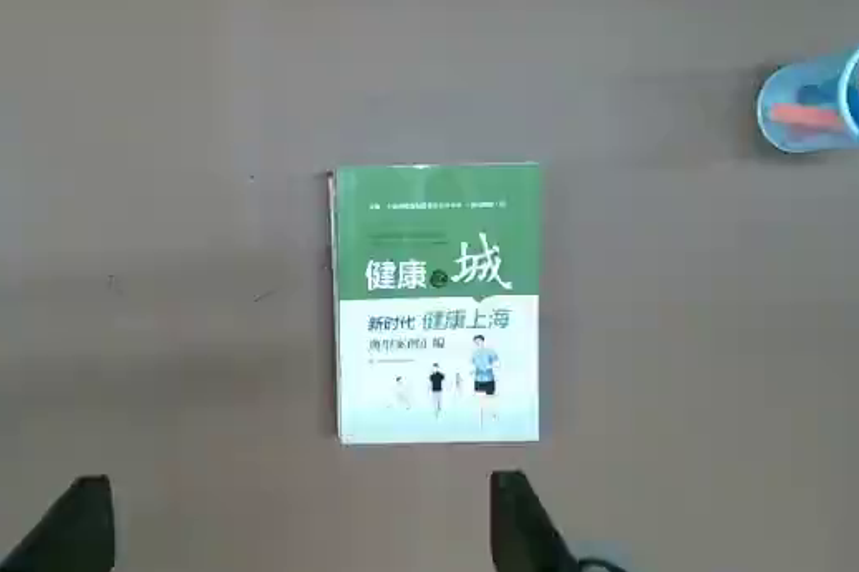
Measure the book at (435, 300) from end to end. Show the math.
Physical size ~ 23.9 cm
Edge pixels: (434, 167), (437, 442)
Size in the image = sqrt((437 - 434)**2 + (442 - 167)**2) = 275 px
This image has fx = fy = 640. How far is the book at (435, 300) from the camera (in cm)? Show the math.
Depth = focal length * physical size / size in the image = 640 * 23.9 / 275 = 55.6 cm
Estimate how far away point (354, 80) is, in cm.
57.6
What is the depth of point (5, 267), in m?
0.576
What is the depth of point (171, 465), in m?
0.594
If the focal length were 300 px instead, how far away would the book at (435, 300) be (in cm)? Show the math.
Depth = focal length * physical size / size in the image = 300 * 23.9 / 275 = 26.1 cm
